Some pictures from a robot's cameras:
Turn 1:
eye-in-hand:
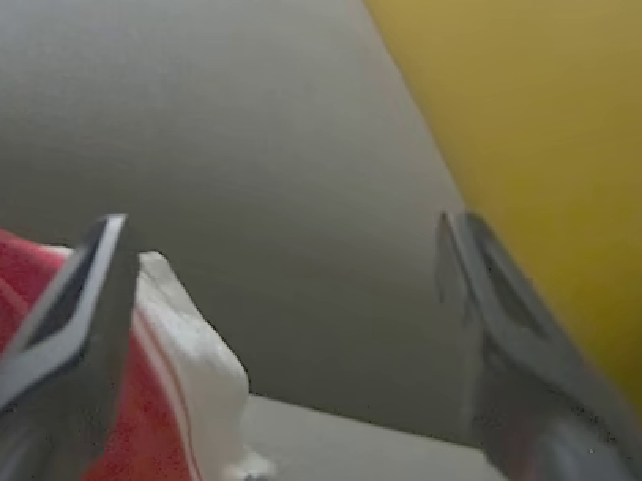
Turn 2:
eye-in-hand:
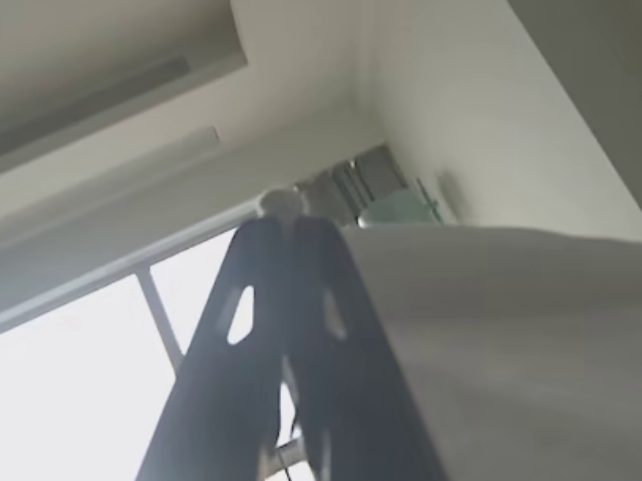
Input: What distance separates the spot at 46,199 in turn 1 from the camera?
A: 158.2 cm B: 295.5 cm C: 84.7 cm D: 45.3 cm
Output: D: 45.3 cm
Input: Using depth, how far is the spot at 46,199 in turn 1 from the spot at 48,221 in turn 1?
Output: 1.3 cm
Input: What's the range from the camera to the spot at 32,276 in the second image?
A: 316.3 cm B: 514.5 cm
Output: A: 316.3 cm
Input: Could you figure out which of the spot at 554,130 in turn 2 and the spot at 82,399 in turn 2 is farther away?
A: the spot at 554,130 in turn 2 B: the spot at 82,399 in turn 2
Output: B: the spot at 82,399 in turn 2
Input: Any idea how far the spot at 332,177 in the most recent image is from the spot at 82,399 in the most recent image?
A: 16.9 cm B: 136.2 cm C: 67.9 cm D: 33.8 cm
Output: B: 136.2 cm
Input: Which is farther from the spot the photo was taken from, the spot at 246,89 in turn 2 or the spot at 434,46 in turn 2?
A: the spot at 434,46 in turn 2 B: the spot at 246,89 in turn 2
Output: B: the spot at 246,89 in turn 2
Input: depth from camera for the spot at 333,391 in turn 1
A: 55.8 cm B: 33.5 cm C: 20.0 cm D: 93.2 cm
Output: A: 55.8 cm
